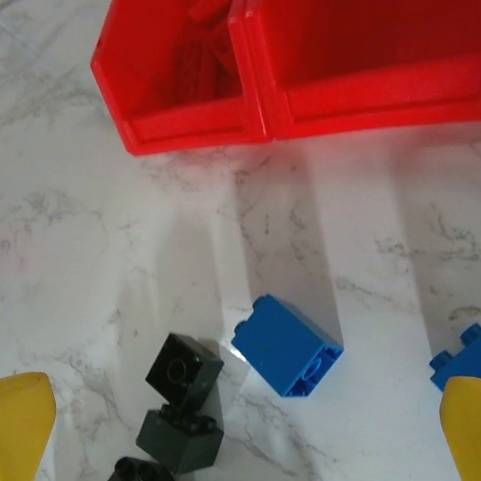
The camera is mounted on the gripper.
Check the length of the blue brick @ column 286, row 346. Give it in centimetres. approximately 4.9 cm
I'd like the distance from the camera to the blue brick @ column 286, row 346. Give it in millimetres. approximately 182 mm
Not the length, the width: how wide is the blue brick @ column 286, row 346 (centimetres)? approximately 3.4 cm
